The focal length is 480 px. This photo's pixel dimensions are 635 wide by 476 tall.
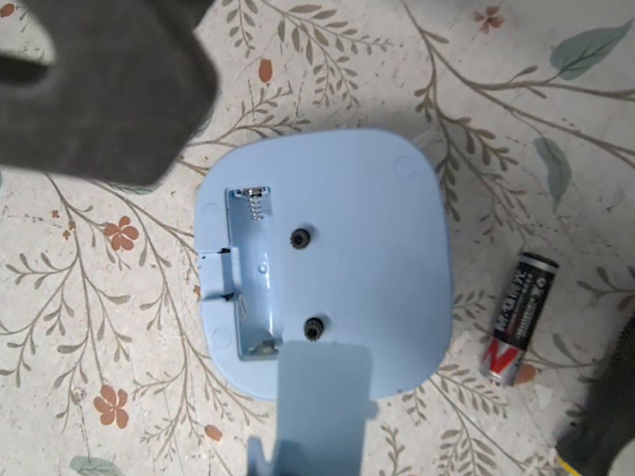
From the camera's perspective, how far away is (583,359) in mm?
201

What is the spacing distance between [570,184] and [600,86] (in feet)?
0.122

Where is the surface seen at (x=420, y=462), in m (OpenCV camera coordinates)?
(0.041, 0.086, 0.204)

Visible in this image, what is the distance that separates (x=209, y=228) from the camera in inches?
6.68

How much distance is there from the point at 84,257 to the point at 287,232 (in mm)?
106

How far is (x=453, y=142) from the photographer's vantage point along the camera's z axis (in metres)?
0.202

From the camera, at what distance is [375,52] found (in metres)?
0.204

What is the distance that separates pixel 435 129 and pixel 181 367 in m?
0.146

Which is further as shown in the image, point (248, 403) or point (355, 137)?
point (248, 403)

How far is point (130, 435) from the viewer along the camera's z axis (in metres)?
0.211

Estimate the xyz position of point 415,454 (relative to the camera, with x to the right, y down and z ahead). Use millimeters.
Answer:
(39, 84, 204)

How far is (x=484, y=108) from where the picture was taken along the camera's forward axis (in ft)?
0.661

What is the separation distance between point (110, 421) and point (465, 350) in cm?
15.9

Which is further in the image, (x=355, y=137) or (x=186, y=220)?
(x=186, y=220)

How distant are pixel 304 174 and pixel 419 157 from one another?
0.129ft

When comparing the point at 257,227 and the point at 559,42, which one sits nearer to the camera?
the point at 257,227

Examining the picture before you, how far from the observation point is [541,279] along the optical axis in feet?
0.616

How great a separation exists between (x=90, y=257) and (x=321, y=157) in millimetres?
120

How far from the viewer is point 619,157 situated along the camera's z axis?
0.199 m

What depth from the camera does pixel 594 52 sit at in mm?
199

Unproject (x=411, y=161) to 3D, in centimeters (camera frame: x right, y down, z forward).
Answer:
(3.0, -2.4, 16.4)
